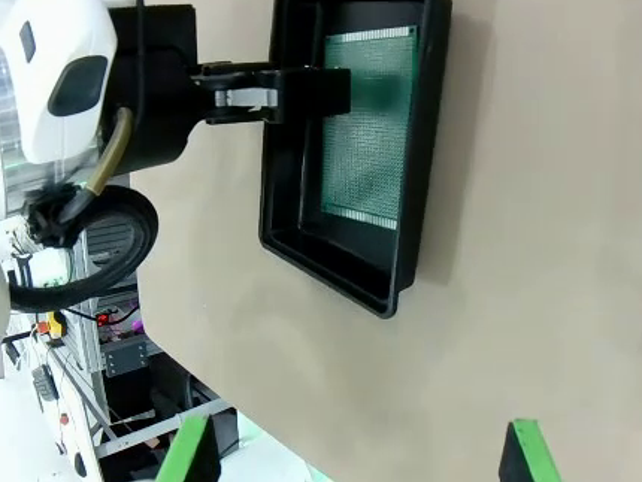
Query: Estimate the distance between the camera and the surface at (508, 188).
Result: 258 millimeters
Query: please estimate depth for the green BCB at (368, 126)
Result: 321 millimeters
Query: The surface at (26, 348) or the surface at (229, 382): which one is nearer the camera?
Result: the surface at (229, 382)
